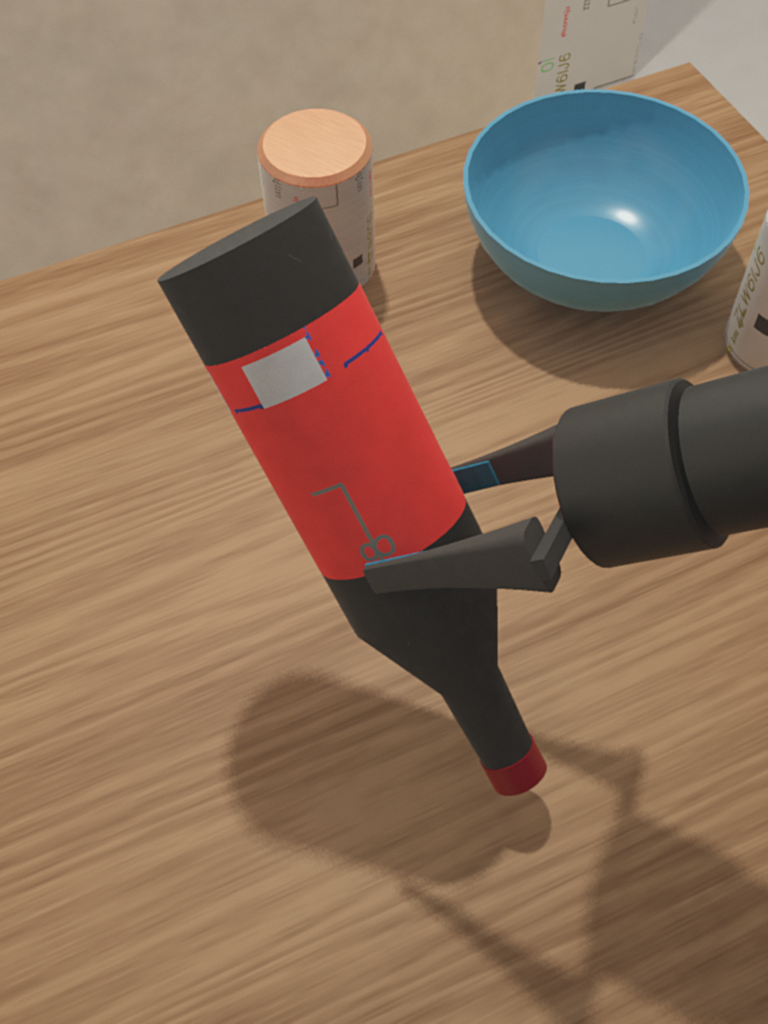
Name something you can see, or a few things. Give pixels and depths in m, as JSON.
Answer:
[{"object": "bottle", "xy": [350, 458], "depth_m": 0.474}, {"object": "bowl", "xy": [604, 197], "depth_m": 0.836}]

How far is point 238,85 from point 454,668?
0.73 m

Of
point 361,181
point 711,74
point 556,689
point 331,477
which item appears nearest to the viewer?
point 331,477

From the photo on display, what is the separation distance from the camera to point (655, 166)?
0.82 meters

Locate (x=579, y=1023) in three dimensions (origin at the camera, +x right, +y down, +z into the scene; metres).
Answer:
(0.093, 0.245, 0.539)

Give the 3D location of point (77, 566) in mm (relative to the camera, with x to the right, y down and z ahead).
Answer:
(-185, 33, 680)

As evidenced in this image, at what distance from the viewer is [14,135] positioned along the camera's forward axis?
1002 mm

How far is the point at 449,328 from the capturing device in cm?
78.0

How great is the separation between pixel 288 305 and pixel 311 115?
33.4 centimetres

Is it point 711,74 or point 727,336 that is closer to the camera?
point 727,336

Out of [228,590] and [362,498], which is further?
[228,590]

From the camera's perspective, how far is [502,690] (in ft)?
1.80

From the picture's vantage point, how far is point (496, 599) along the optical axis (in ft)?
1.74

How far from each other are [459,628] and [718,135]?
0.46 m

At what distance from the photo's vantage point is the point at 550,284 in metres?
0.72

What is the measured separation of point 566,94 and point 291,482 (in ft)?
1.51

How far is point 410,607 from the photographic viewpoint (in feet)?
1.64

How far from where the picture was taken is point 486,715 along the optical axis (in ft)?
1.79
